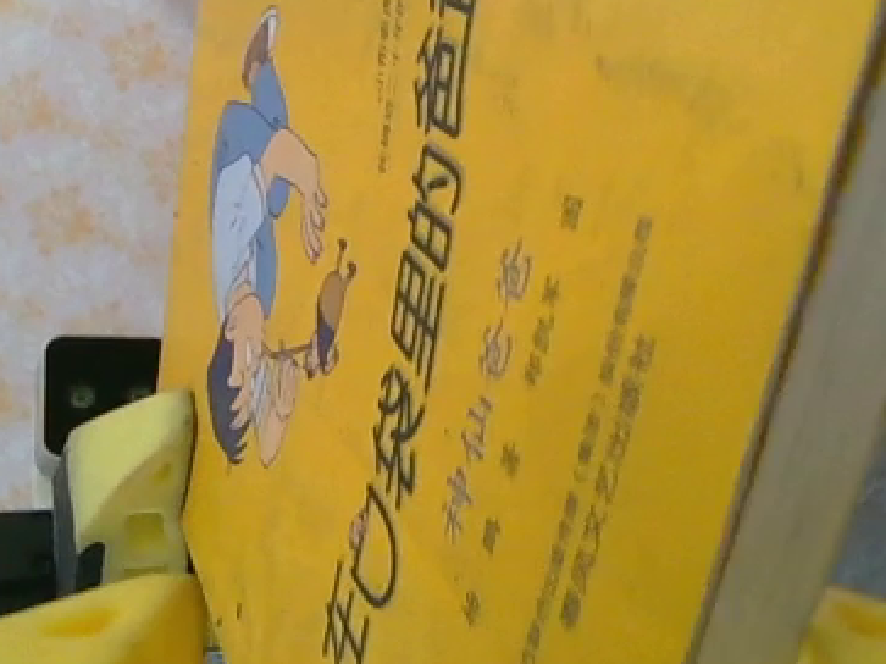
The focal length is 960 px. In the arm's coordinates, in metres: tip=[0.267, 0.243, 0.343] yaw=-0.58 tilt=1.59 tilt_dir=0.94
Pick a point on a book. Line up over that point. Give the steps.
Book: pixel (604, 93)
Where the gripper would land: (480, 622)
Offset right in the image ≈ 0.050 m
Offset up in the image ≈ 0.006 m
Image right, in the arm's axes = (cos(yaw), sin(yaw)) = (cos(-0.58), sin(-0.58)) = (0.836, -0.548)
Image up, in the arm's axes = (-sin(yaw), cos(yaw)) = (0.548, 0.836)
Move = offset right · image right + offset up · image up = 0.050 · (0.836, -0.548) + 0.006 · (0.548, 0.836) = (0.045, -0.022) m
Target = tip + move = (0.267, 0.243) + (0.045, -0.022) = (0.312, 0.221) m
Length of the move = √(0.045² + (-0.022)²) = 0.050 m
Lined up before moving (within 0.02 m)? 0.050 ≥ 0.02, so no
